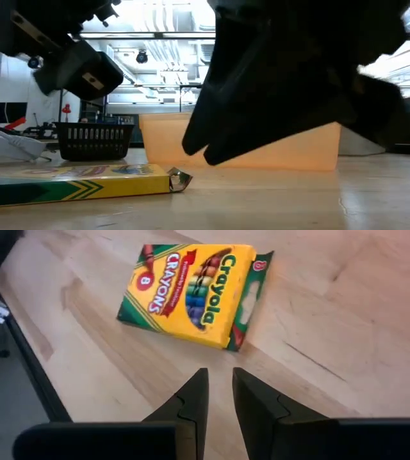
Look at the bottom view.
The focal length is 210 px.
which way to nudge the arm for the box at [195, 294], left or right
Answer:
left
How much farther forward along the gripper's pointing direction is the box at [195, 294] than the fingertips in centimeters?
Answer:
5.4cm
